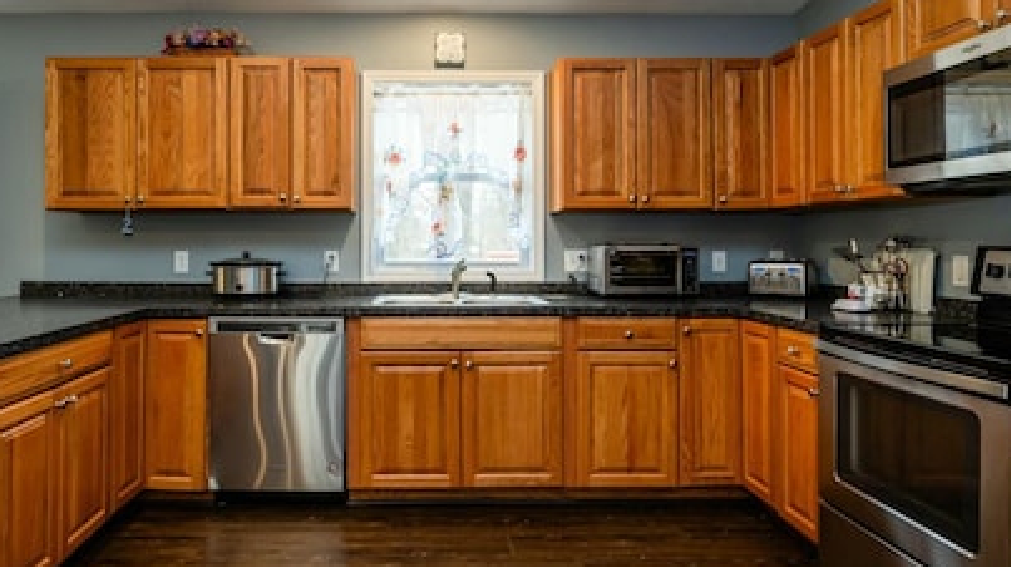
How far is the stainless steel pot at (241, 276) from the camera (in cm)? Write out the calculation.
Opposite edges: (208, 273), (282, 273)
Real size ≈ 37.3 cm
Apparent size = 282 - 208 = 74 px
Focal length ≈ 670 px
Distance from the camera = focal length · real size / apparent size = 670 · 37.3 / 74 = 337.7 cm
